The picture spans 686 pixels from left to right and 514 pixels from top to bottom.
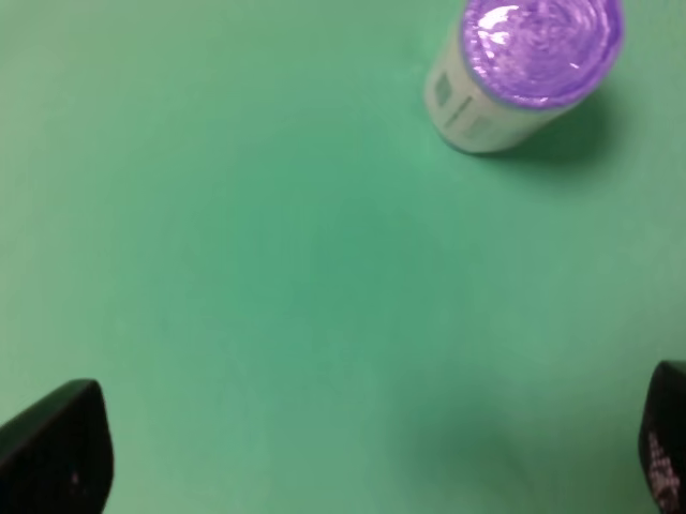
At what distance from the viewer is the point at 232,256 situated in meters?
0.371

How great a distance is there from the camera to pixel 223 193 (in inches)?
14.61

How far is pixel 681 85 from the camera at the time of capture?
1.224ft

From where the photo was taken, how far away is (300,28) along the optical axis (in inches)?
14.69

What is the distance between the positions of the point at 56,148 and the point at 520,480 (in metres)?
0.322

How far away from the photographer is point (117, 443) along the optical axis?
369mm

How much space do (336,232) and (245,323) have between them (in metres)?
0.073

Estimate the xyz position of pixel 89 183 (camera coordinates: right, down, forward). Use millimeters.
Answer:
(-142, -39, 371)

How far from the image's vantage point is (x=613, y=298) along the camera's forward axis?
0.371 meters

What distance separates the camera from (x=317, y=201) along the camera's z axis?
371mm

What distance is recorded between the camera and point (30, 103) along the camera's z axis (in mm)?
371

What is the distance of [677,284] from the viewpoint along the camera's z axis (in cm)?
37.2

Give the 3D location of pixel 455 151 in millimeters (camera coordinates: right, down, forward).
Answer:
(65, -58, 372)

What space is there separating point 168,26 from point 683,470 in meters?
0.352

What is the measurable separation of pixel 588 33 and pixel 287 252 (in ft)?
0.627

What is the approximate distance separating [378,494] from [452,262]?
137 mm

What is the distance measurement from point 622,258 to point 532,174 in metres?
0.070

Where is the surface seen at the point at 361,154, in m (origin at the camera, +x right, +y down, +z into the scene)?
(0.011, -0.056, 0.372)
